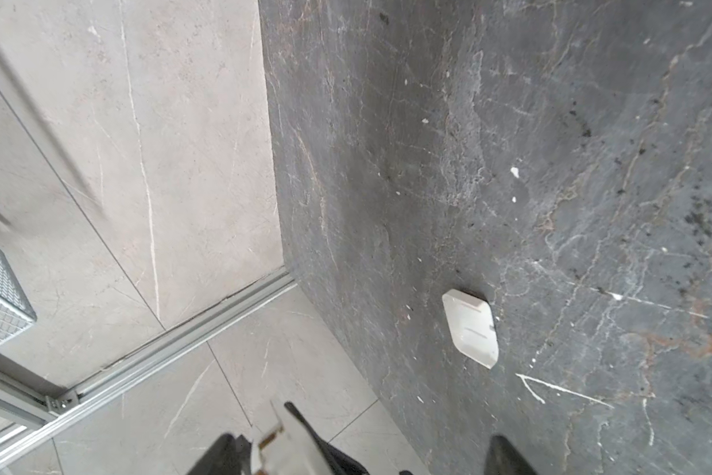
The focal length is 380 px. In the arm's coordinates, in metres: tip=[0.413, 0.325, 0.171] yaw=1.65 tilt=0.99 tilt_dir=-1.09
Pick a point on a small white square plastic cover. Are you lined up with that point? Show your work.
Small white square plastic cover: at (465, 311)
Going straight down, the gripper lands at: (665, 195)
Offset right in the image ≈ -0.060 m
Offset up in the image ≈ -0.142 m
Image right, in the arm's axes = (cos(yaw), sin(yaw)) = (cos(1.65), sin(1.65)) = (-0.079, 0.997)
Image up, in the arm's axes = (-sin(yaw), cos(yaw)) = (-0.997, -0.079)
Move = offset right * image right + offset up * image up = -0.060 * (-0.079, 0.997) + (-0.142) * (-0.997, -0.079) = (0.146, -0.049) m
Goal = tip + move = (0.413, 0.325) + (0.146, -0.049) = (0.559, 0.276) m
Length of the move = sqrt(0.146^2 + (-0.049)^2) = 0.154 m
Lined up (within 0.02 m)? 0.154 >= 0.02, so no
